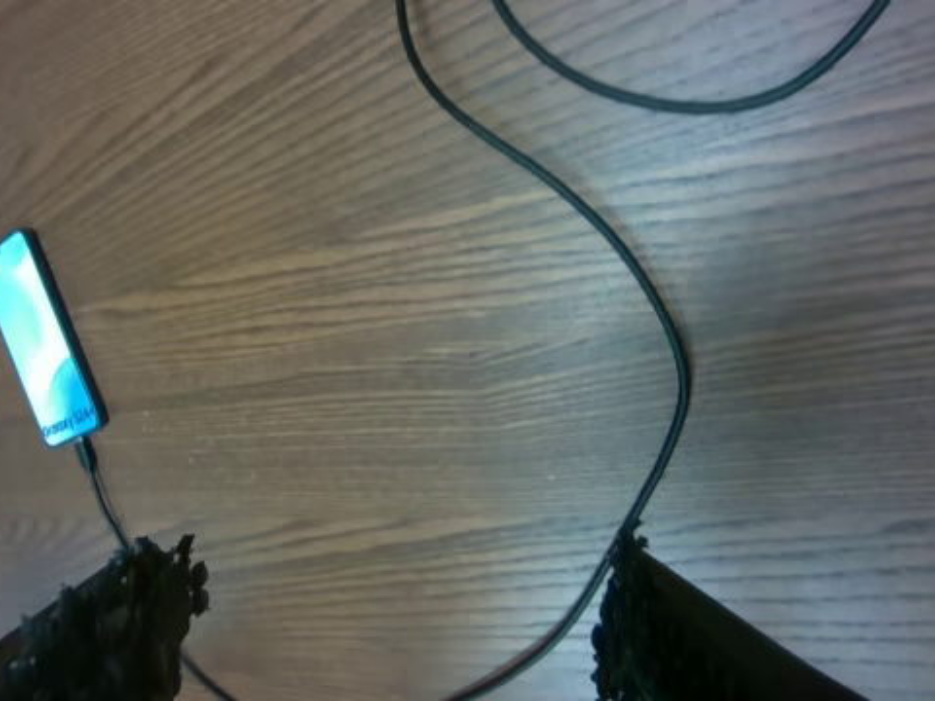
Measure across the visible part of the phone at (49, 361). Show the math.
Physical size ≈ 15.7 cm
Edge pixels: (2, 242), (80, 437)
Size in the image = √((80 - 2)² + (437 - 242)²) = 210 px
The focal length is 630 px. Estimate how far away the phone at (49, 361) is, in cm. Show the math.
Depth = focal length × physical size / size in the image = 630 × 15.7 / 210 = 47.1 cm
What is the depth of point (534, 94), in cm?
29.0
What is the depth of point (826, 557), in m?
0.273
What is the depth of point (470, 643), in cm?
36.3
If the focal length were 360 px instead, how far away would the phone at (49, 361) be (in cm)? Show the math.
Depth = focal length × physical size / size in the image = 360 × 15.7 / 210 = 26.9 cm
